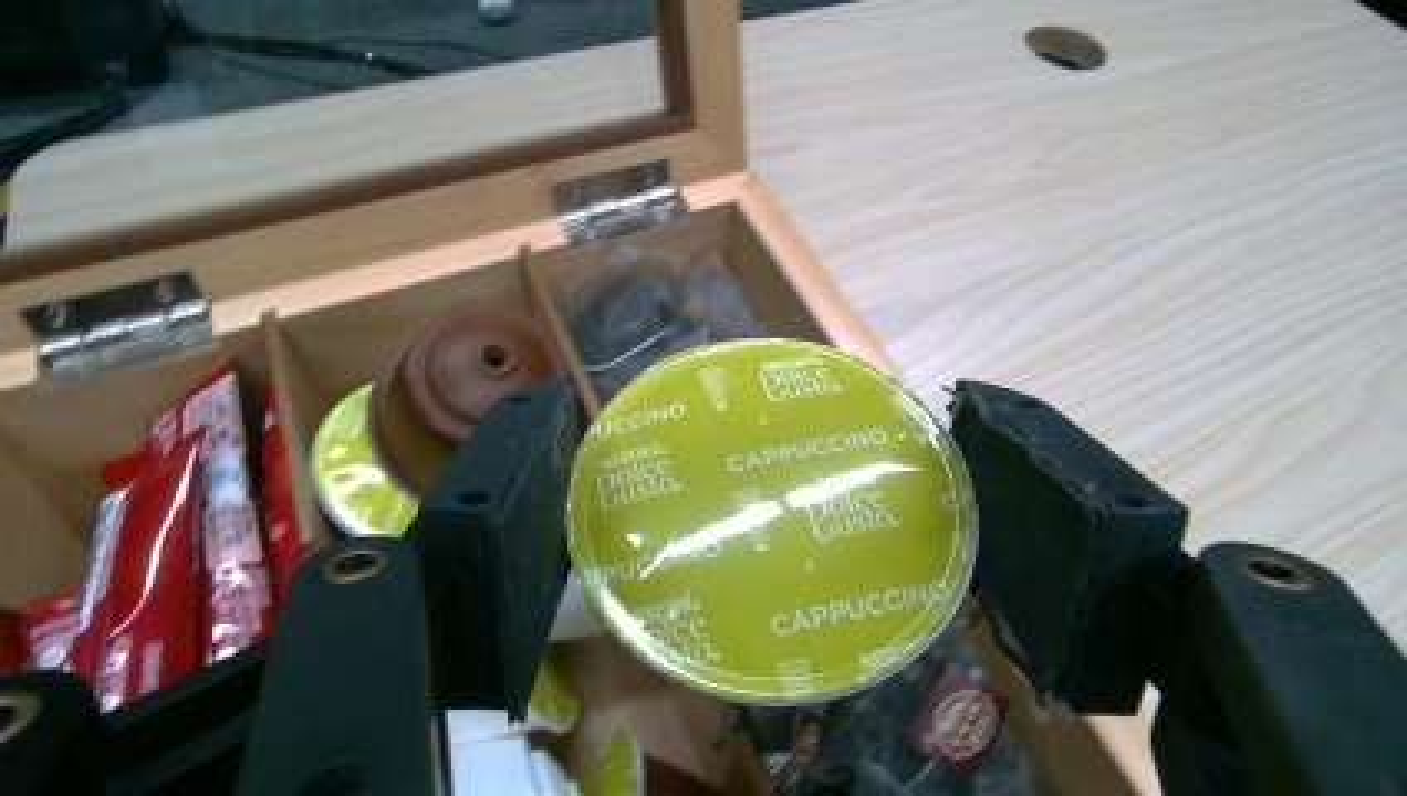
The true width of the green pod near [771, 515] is 5.0 cm.
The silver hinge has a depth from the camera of 22.5 cm.
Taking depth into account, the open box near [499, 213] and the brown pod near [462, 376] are 7.0 cm apart.
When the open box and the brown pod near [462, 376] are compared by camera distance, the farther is the open box.
